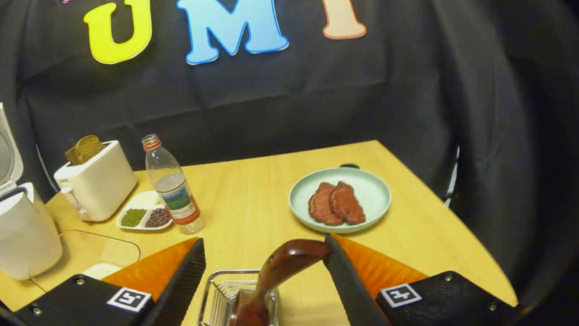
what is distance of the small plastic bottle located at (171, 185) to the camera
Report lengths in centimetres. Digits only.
35.6
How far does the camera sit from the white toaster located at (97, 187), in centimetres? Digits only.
41.4
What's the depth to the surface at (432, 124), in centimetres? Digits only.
70.8
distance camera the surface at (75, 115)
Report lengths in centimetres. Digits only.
63.9
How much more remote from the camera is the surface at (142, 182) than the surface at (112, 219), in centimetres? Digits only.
15.9
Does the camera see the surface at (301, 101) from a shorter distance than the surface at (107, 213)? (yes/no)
no
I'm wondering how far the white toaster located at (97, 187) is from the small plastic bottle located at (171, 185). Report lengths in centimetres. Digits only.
26.1
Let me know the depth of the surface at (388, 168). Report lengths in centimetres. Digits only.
53.4
